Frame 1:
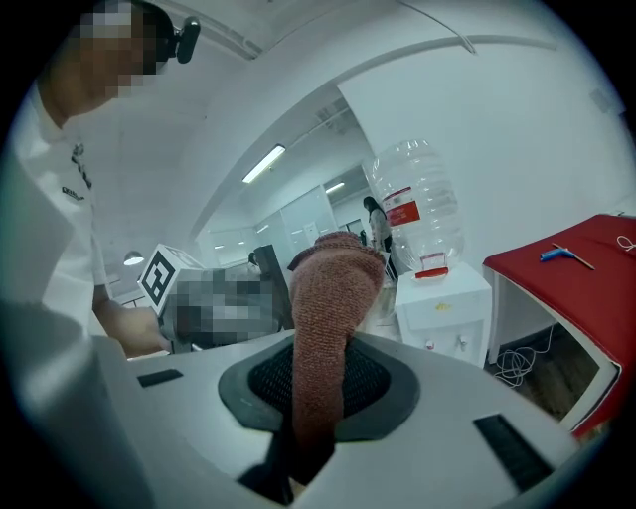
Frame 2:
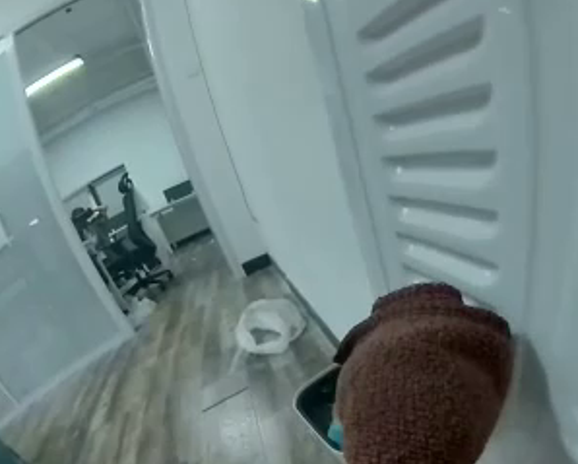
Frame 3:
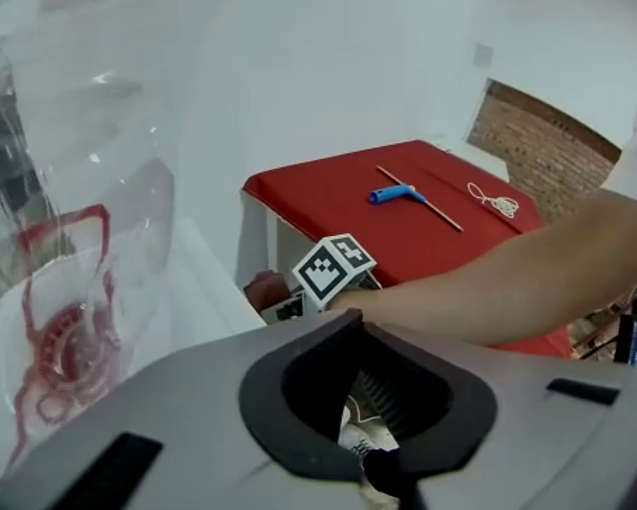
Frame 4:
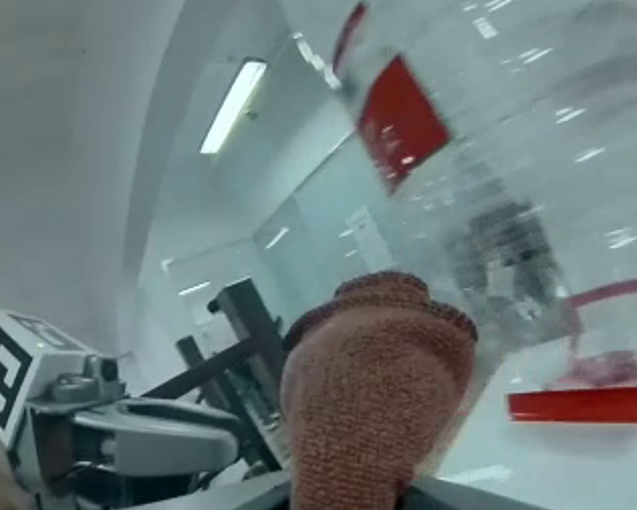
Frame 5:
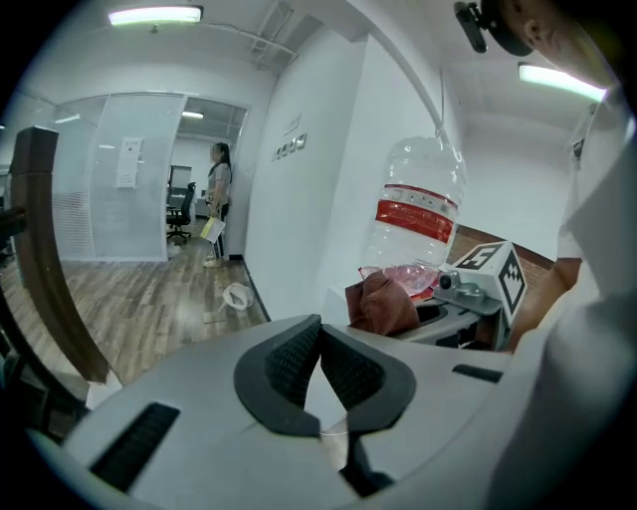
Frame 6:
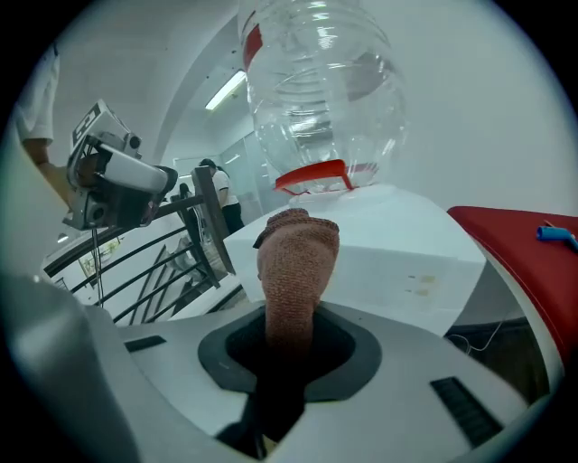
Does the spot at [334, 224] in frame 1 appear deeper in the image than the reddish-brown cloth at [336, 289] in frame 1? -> yes
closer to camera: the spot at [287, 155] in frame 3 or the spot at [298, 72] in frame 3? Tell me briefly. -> Closer: the spot at [298, 72] in frame 3
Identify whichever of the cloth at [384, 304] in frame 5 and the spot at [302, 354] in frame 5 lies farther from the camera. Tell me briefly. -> The cloth at [384, 304] in frame 5, by depth.
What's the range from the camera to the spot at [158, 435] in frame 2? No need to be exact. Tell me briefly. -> Roughly 1.0 m.
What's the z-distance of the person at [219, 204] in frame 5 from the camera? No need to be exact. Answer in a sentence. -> It's roughly 1.7 m from the lens.
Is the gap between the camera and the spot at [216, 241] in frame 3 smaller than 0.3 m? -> no
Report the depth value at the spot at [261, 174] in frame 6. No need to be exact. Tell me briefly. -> Looks like 3.0 m.
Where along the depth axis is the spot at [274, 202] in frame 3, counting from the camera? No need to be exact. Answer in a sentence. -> The camera is 0.5 m from the spot at [274, 202] in frame 3.
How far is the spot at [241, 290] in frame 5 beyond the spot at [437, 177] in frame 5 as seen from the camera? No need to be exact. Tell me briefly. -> Just about 1.2 m.
